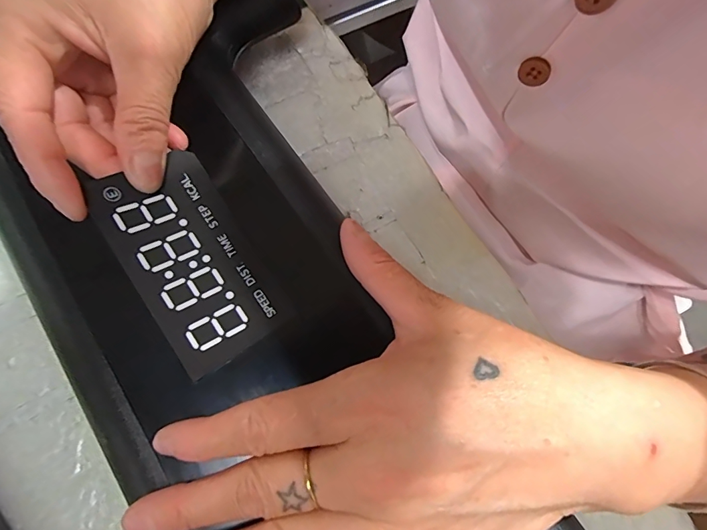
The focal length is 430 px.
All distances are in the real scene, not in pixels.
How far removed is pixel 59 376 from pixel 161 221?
4.30 inches

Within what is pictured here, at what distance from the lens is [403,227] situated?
0.248 metres

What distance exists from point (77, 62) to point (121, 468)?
167 mm

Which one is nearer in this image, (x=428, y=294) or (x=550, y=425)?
(x=550, y=425)

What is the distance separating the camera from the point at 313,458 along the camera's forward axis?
141 millimetres

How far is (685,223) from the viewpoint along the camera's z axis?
170mm

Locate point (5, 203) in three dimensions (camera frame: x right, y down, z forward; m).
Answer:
(-0.162, -0.029, 0.200)

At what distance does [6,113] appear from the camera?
154mm

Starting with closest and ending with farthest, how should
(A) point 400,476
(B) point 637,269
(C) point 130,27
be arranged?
(A) point 400,476, (C) point 130,27, (B) point 637,269

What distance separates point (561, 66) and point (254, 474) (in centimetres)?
17.7

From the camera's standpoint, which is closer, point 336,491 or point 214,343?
point 336,491

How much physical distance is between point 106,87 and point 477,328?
7.62 inches

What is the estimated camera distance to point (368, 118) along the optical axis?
275 millimetres

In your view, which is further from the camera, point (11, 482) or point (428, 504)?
point (11, 482)

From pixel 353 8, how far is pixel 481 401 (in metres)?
0.376

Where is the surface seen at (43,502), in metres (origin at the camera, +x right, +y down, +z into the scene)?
(-0.145, 0.111, 0.202)

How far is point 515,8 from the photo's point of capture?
0.485 ft

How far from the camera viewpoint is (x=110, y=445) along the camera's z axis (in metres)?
0.170

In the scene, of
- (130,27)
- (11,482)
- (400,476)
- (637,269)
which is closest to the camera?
(400,476)

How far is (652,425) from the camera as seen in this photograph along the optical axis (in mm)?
135

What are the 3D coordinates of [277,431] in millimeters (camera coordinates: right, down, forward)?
(-25, 54, 140)

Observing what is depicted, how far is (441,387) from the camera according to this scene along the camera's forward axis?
137 millimetres
